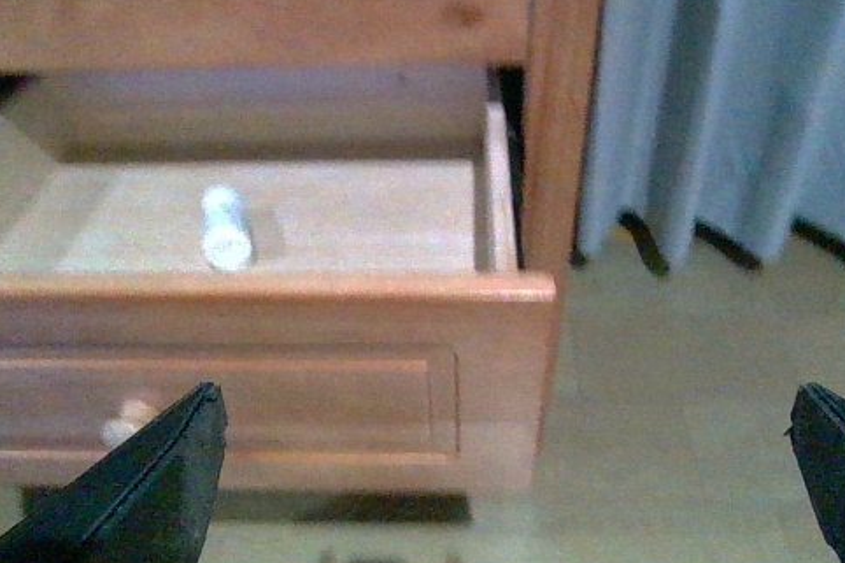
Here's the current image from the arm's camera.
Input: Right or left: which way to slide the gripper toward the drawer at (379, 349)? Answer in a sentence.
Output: The drawer at (379, 349) lies to the gripper's left.
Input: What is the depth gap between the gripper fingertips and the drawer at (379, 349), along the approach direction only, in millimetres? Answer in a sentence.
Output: Looking down the gripper's axis, the fingertips are behind the drawer at (379, 349) by 157 mm.
